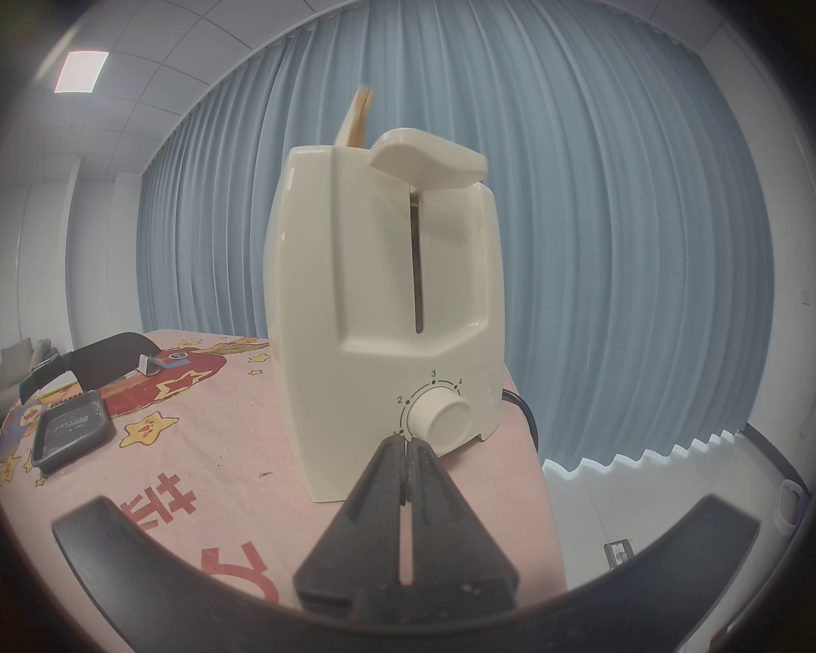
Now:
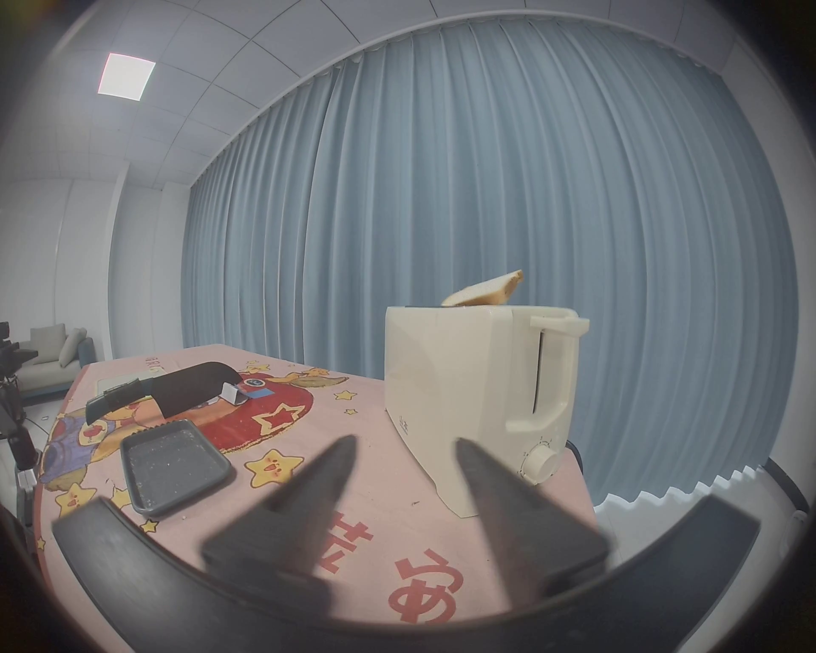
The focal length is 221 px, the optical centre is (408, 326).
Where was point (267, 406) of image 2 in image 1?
[176, 374]
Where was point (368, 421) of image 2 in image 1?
[267, 380]
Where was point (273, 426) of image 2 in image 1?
[170, 391]
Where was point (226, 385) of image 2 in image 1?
[142, 357]
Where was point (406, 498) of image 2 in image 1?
[257, 467]
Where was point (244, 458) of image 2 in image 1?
[128, 421]
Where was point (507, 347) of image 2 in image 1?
[317, 191]
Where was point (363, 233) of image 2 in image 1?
hidden
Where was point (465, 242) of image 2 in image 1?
hidden
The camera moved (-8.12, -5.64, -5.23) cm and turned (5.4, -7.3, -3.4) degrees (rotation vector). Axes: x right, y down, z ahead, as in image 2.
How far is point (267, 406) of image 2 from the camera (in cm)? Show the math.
Match in image 1: (176, 374)
Lens distortion: too large to triangulate
Estimated depth: about 30.8 cm
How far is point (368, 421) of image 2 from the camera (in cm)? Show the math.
Match in image 1: (267, 380)
Lens distortion: too large to triangulate
Estimated depth: about 29.3 cm
